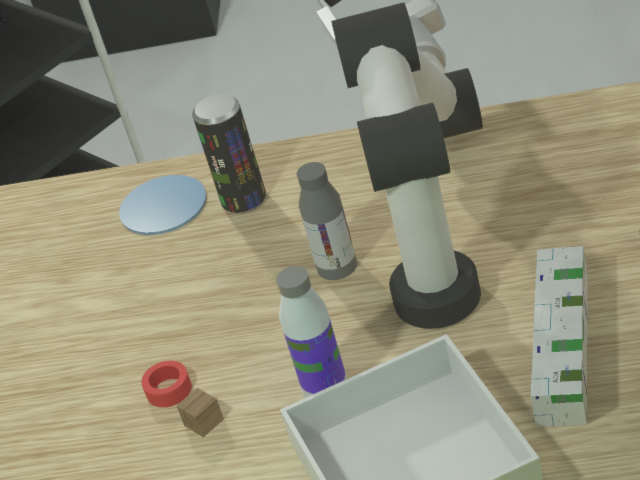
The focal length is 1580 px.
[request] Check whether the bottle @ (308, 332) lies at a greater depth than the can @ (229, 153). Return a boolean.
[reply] False
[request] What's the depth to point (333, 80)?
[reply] 10.7 feet.
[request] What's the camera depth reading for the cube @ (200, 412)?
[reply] 5.0 feet.
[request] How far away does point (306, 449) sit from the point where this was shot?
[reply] 4.7 feet.
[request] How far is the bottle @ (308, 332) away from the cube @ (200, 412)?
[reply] 0.5 feet.
